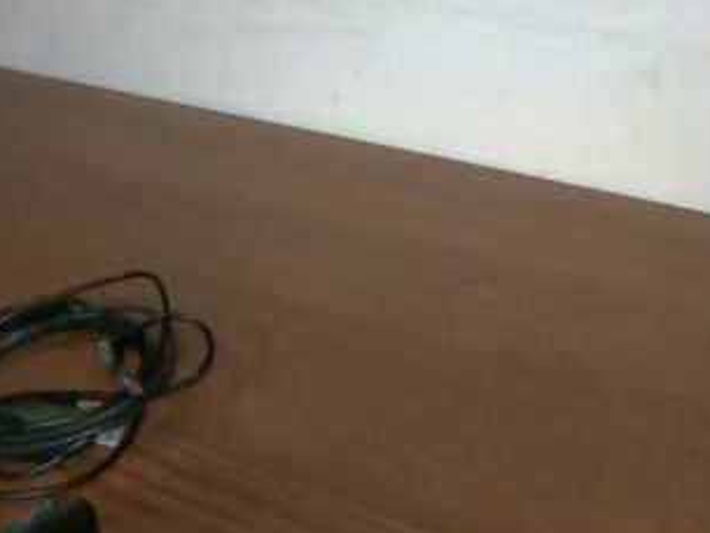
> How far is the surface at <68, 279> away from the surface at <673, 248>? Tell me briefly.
About 15.9 inches, straight-line.
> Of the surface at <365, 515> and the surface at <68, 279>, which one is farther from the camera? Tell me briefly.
I think the surface at <68, 279>.
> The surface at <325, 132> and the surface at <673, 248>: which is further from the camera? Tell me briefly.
Probably the surface at <325, 132>.
